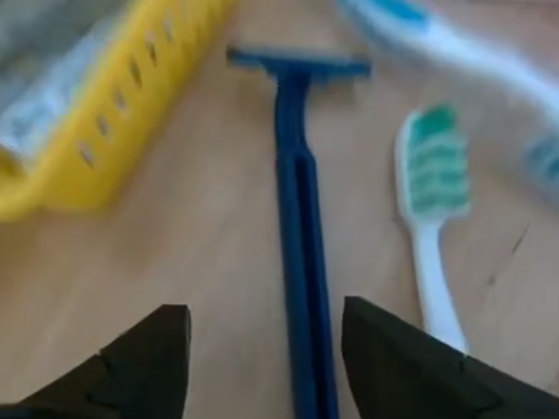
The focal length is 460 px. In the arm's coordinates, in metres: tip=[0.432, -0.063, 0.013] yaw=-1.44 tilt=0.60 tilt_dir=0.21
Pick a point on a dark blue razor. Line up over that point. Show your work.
Dark blue razor: at (304, 242)
Where the gripper would land: (261, 318)
Gap right in the image ≈ 0.013 m
Gap up in the image ≈ 0.021 m
Image right, in the arm's axes = (cos(yaw), sin(yaw)) = (cos(-1.44), sin(-1.44)) = (0.130, -0.991)
Image up, in the arm's axes = (-sin(yaw), cos(yaw)) = (0.991, 0.130)
Move = gap right · image right + gap up · image up = 0.013 · (0.130, -0.991) + 0.021 · (0.991, 0.130) = (0.023, -0.010) m
Goal = tip + move = (0.432, -0.063) + (0.023, -0.010) = (0.455, -0.073) m
Length of the move = √(0.023² + (-0.010)²) = 0.025 m
Lined up to begin with (within 0.02 m)? 0.025 ≥ 0.02, so no
